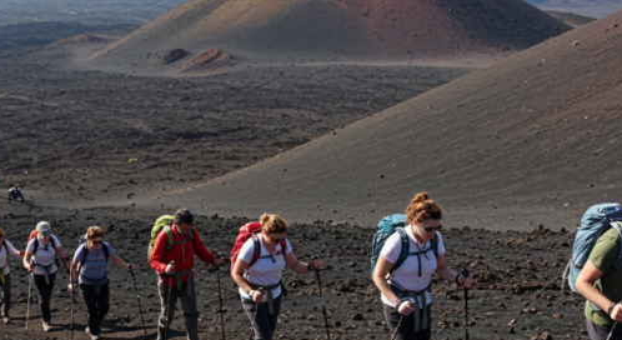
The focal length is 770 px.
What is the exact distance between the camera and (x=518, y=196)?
21.4 meters

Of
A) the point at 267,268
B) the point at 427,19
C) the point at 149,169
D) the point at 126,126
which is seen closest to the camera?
the point at 267,268

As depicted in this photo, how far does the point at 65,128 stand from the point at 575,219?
1289 inches

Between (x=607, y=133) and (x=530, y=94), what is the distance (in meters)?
5.63

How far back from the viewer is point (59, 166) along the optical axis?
3373 centimetres

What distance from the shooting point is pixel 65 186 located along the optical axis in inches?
1153

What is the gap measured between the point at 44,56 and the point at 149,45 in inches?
436

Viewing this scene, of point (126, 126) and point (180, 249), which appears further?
point (126, 126)

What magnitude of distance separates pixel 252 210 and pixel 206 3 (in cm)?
5982

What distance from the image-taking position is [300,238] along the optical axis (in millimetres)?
16054

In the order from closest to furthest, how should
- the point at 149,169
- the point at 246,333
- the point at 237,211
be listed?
the point at 246,333
the point at 237,211
the point at 149,169

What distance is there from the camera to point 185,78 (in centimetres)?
6129

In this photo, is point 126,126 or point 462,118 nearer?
point 462,118

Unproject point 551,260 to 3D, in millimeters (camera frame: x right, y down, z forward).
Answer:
(3933, 1493, 12986)

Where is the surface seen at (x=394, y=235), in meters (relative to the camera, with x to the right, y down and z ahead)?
(0.65, 0.52, 6.13)

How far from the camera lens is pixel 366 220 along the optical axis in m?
20.1

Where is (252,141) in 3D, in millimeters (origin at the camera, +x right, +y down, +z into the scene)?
(-3007, -1440, 39153)

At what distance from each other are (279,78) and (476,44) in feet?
63.8

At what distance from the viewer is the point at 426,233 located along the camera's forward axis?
6.05m

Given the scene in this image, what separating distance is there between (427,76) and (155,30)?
103 feet

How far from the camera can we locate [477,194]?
873 inches

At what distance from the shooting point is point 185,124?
44072 mm

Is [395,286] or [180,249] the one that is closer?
[395,286]
